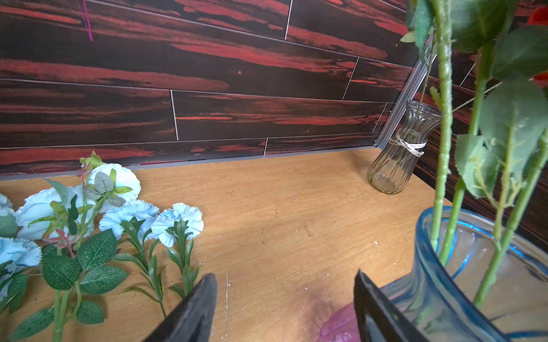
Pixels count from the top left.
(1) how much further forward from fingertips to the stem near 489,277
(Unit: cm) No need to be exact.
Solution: 3 cm.
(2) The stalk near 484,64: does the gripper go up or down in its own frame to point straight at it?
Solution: Up.
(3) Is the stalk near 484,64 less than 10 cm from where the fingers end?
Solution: Nope.
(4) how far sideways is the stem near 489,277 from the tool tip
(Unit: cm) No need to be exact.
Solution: 15 cm right.
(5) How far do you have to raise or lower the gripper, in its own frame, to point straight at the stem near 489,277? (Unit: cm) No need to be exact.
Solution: 4 cm down.
